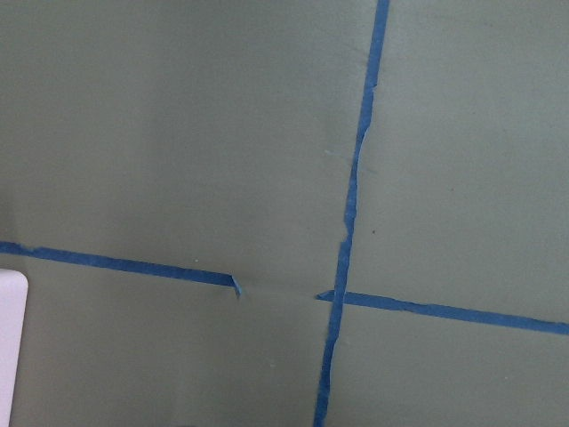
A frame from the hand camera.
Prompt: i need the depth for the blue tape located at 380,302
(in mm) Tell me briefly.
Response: Maybe 341mm.

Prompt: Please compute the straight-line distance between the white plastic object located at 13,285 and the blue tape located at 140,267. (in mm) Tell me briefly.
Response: About 96mm, straight-line.

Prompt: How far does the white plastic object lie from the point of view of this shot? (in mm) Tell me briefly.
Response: That's 324mm.

